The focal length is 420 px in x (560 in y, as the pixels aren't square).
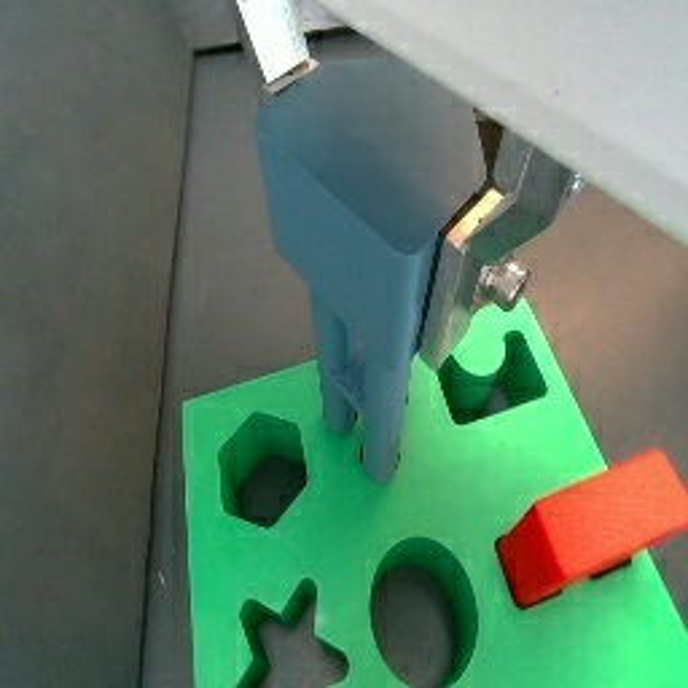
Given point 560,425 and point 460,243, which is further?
point 560,425

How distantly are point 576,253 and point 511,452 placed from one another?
0.196 meters

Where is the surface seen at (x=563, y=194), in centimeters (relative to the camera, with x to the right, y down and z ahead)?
(5.0, -2.5, 9.2)

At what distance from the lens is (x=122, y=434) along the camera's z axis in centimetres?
27.8

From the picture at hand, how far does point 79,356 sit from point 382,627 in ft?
0.757

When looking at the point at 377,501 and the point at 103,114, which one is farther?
the point at 103,114

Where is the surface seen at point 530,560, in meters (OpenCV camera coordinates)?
(0.087, 0.071, 0.186)

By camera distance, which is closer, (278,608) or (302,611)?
(278,608)

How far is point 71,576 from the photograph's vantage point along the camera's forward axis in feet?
0.752

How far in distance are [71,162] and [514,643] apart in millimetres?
377

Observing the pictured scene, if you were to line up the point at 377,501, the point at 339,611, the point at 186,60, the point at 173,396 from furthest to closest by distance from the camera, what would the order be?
1. the point at 186,60
2. the point at 173,396
3. the point at 377,501
4. the point at 339,611

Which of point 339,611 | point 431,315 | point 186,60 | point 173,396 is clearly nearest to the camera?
point 431,315

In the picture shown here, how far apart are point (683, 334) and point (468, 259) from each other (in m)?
0.322

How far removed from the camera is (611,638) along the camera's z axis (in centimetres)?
19.8

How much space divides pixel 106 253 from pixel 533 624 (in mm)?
330

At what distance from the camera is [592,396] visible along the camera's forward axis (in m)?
0.306

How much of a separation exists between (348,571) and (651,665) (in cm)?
14.3

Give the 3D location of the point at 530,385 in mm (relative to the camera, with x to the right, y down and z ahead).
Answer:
(127, 19, 272)

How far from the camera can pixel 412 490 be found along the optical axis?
232mm

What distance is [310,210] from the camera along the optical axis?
128 millimetres

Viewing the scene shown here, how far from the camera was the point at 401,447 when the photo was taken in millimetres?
242

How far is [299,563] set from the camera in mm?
218

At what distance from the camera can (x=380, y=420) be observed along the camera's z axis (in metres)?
0.185
